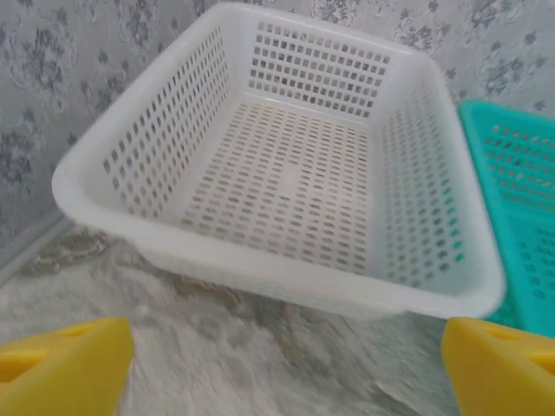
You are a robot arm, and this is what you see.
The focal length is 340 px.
- To grab the teal basket at (512, 142), do I steer left or right?
- right
- How far is the teal basket at (512, 142) beyond where the jaws currently end, along the gripper axis in m?
- 0.305 m
